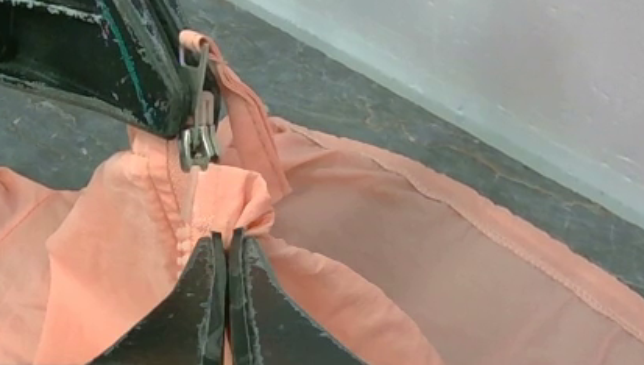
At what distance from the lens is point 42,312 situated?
0.321 meters

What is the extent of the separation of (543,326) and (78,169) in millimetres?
275

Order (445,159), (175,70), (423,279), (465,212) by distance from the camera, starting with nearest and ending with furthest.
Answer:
(175,70), (423,279), (465,212), (445,159)

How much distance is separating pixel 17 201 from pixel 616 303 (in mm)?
324

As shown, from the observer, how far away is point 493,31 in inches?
17.30

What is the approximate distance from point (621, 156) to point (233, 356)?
0.387 m

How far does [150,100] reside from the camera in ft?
0.534

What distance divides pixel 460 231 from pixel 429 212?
2.0cm

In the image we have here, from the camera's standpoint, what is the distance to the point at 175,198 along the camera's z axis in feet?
0.586

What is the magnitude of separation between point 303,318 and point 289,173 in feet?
1.009

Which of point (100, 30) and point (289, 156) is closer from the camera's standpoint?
point (100, 30)

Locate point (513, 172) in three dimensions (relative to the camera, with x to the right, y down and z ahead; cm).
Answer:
(11.4, -0.6, 42.6)

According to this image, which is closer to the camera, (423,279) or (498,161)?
(423,279)

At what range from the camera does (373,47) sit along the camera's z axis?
512 mm

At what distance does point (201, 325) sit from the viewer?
9.3cm

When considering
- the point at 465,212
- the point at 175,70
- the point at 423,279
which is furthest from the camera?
the point at 465,212

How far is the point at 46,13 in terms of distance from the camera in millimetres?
175

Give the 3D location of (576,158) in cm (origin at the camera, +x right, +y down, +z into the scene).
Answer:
(15.6, -1.5, 44.1)

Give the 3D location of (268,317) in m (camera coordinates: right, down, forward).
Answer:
(-0.008, 0.019, 0.097)

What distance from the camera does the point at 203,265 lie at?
122 mm

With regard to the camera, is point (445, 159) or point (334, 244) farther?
point (445, 159)

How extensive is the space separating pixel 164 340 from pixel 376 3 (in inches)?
17.09

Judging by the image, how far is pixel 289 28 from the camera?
53.1 cm
